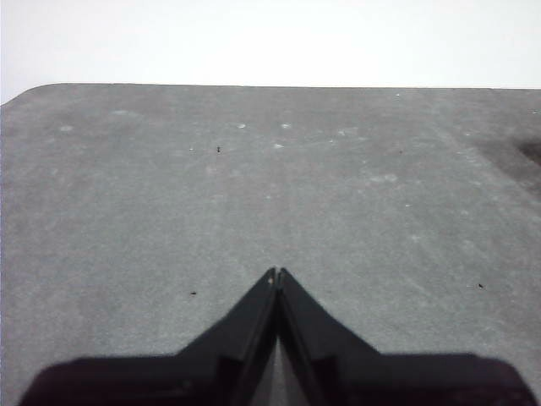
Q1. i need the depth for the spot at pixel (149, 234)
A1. 32.9cm

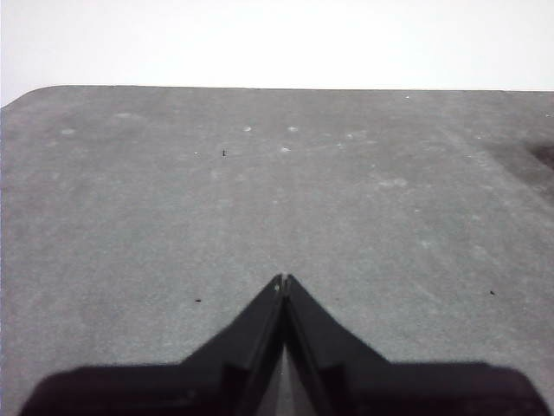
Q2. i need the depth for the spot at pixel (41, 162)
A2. 43.5cm

